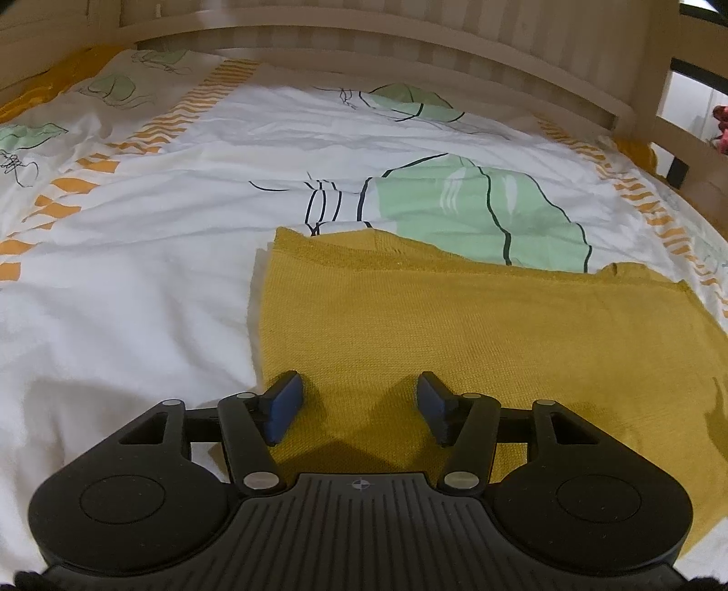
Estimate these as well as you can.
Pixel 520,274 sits 22.3cm from the camera.
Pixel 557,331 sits 18.1cm from the camera.
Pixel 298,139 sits 36.3cm from the camera.
